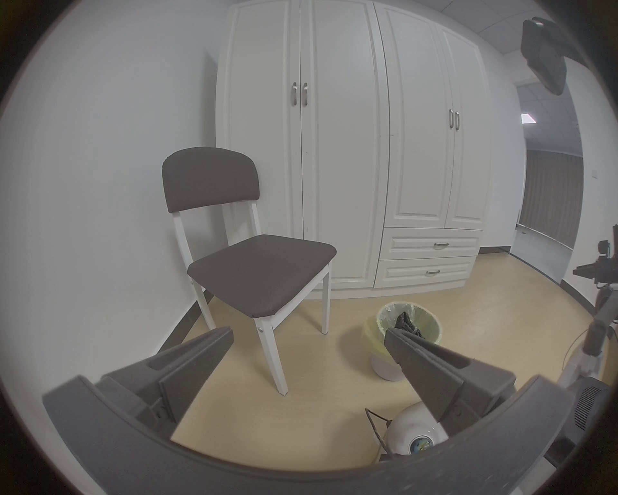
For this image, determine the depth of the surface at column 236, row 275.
407 mm.
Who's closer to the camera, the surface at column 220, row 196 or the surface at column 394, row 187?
The surface at column 220, row 196.
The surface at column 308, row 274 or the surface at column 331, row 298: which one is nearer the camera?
The surface at column 308, row 274.
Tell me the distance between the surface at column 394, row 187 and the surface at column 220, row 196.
746 mm.
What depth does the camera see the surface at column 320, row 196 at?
735 mm.
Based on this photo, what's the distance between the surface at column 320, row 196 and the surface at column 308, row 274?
438 mm.
